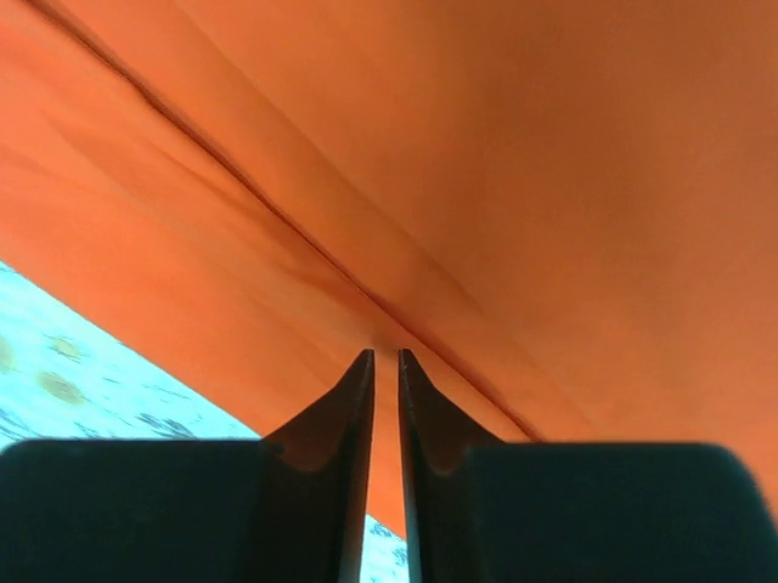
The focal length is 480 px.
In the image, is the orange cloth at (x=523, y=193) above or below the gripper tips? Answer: above
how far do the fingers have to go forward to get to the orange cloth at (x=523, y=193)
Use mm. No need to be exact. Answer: 25
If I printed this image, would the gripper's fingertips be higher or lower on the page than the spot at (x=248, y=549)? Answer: higher
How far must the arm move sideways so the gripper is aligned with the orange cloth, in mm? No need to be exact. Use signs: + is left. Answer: -38
